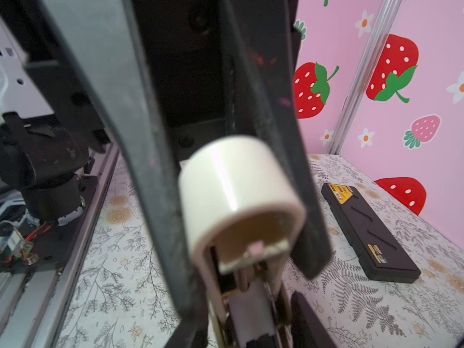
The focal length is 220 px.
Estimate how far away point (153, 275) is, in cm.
29.7
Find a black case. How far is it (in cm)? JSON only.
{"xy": [386, 262], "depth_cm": 36.2}
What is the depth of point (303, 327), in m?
0.07
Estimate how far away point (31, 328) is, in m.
0.23
